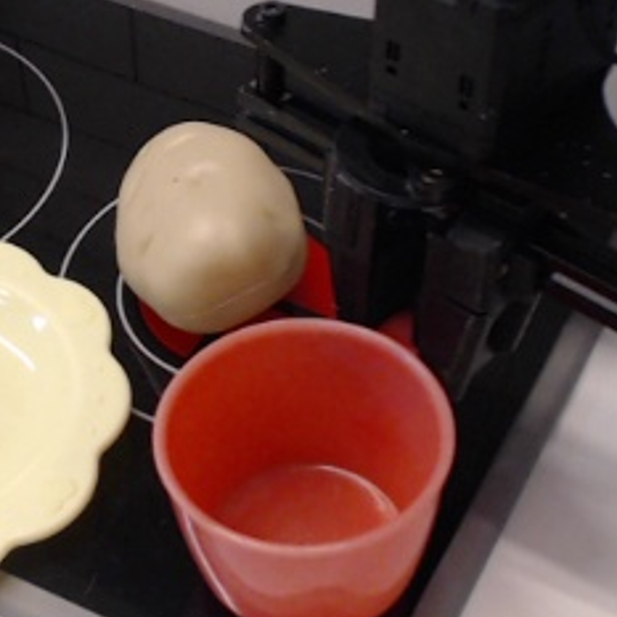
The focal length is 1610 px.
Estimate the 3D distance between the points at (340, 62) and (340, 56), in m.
0.002
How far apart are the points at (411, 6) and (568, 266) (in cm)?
5.8
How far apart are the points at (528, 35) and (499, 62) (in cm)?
0.8
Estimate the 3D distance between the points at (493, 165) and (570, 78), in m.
0.027
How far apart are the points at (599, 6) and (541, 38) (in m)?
0.021
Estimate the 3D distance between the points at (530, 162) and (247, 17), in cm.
6.9
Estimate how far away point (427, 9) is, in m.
0.284
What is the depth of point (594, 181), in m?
0.293
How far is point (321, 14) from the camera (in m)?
0.332
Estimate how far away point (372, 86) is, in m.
0.304
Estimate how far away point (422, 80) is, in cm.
29.5
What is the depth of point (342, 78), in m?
0.316
